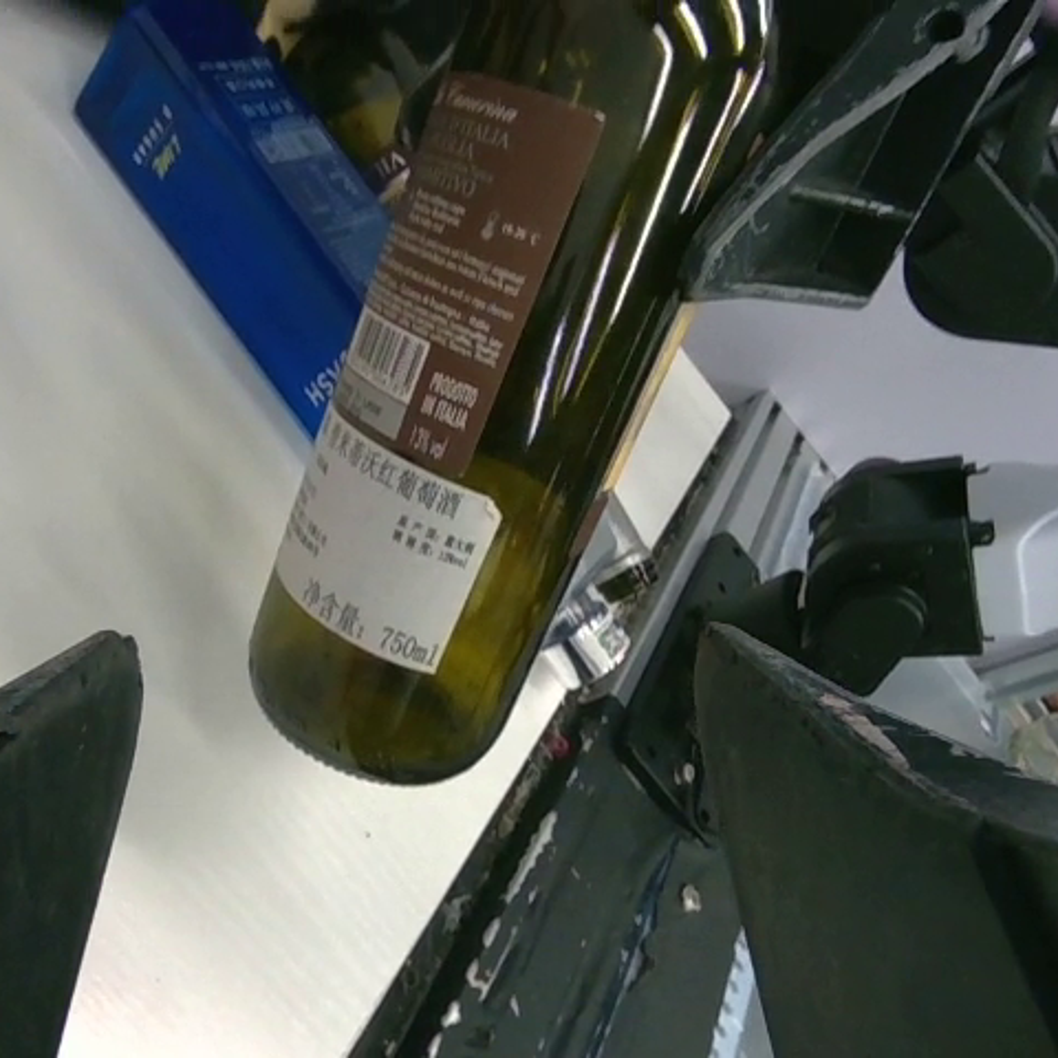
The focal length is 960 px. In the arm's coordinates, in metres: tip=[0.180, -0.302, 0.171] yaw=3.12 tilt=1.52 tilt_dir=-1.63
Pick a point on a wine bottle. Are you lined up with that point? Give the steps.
Wine bottle: at (596, 115)
Going straight down, the gripper lands at: (52, 881)
Error right in the picture: about 0.012 m
Error up in the picture: about 0.103 m
Picture right, in the arm's axes = (cos(yaw), sin(yaw)) = (cos(3.12), sin(3.12)) = (-1.000, 0.022)
Picture up, in the arm's axes = (-sin(yaw), cos(yaw)) = (-0.022, -1.000)
Move = error right * picture right + error up * picture up = 0.012 * (-1.000, 0.022) + 0.103 * (-0.022, -1.000) = (-0.014, -0.103) m
Goal = tip + move = (0.180, -0.302) + (-0.014, -0.103) = (0.166, -0.405) m
Distance to move = sqrt((-0.014)^2 + (-0.103)^2) = 0.104 m
Lined up (within 0.02 m)? 0.104 >= 0.02, so no
